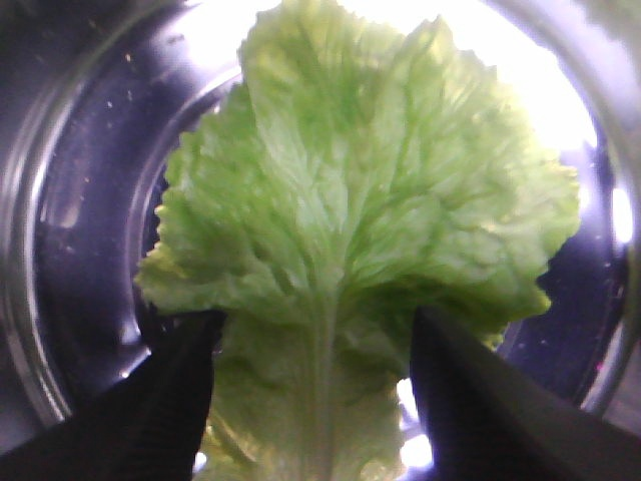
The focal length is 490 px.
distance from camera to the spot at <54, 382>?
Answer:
5.6 inches.
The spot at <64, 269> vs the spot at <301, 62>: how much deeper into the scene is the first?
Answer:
1.5 inches.
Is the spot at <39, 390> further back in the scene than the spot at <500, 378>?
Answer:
Yes.
